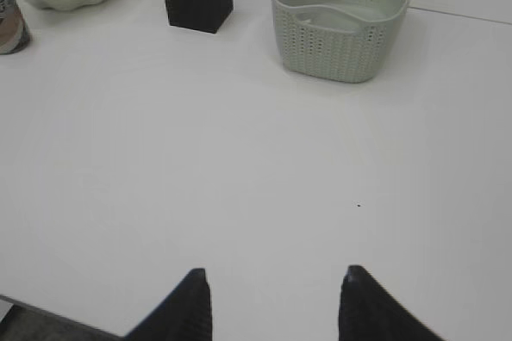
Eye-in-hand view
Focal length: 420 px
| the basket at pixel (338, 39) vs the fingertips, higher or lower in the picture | higher |
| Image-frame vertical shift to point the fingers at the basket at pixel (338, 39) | up |
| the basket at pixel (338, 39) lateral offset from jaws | right by 8 centimetres |
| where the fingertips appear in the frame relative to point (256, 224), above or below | below |
